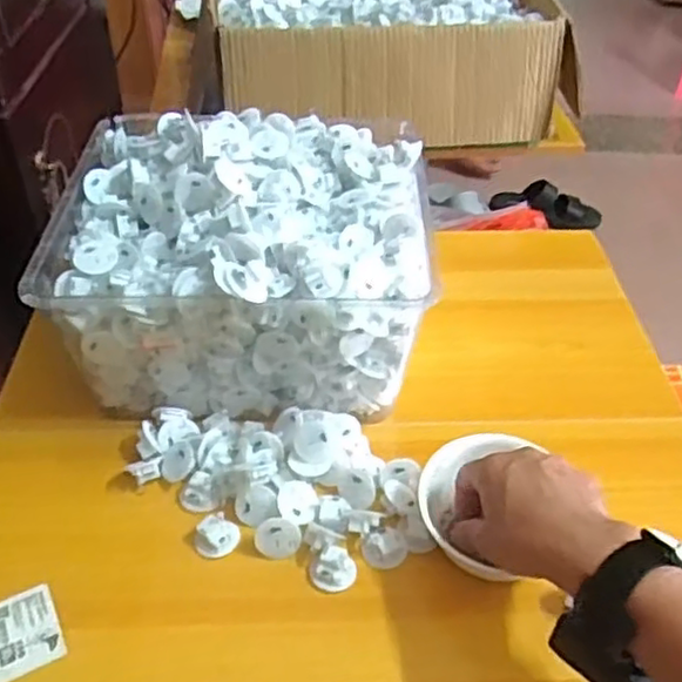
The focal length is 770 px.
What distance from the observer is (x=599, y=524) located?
451 mm

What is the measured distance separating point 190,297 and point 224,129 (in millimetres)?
197

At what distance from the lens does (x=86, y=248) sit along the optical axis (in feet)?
1.957

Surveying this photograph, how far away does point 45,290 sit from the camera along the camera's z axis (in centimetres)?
58.3

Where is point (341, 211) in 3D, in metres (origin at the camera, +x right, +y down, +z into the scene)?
(0.000, -0.110, 0.656)

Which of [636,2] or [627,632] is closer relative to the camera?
[627,632]

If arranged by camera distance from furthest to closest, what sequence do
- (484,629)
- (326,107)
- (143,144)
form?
1. (326,107)
2. (143,144)
3. (484,629)

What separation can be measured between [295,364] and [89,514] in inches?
7.61

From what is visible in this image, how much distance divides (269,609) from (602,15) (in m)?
2.631

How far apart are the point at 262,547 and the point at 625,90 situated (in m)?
1.998

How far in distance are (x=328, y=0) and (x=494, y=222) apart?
603 mm

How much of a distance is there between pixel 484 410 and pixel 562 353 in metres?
0.089

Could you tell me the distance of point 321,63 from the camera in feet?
2.880

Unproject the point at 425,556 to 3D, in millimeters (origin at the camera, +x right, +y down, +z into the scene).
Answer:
(62, 159, 570)

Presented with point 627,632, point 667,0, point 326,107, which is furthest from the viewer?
point 667,0

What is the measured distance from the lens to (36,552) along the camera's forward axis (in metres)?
0.568

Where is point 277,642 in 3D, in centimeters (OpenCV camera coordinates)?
(-4.2, 20.0, 51.6)

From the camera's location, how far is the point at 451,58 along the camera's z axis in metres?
0.897

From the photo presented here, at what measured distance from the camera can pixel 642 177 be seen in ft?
5.873

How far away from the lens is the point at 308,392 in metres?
0.638

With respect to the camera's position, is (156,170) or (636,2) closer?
(156,170)

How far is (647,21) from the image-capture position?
2.424 m

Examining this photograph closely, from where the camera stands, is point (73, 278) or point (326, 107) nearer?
point (73, 278)
